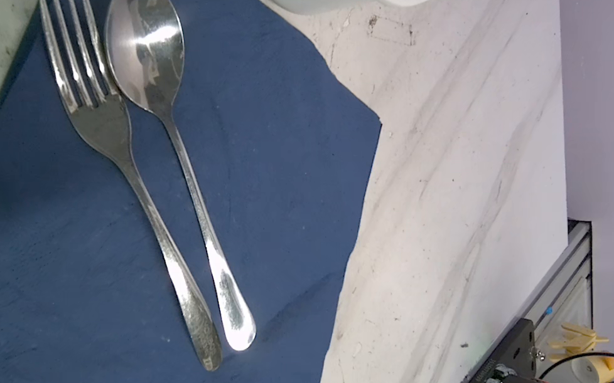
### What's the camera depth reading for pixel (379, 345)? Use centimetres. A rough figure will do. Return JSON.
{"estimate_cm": 31}

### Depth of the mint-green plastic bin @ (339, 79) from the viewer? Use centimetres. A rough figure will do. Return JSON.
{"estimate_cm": null}

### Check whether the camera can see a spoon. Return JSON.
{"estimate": true}

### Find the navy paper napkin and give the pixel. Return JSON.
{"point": [41, 264]}

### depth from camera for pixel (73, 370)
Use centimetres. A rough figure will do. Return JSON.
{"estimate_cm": 15}

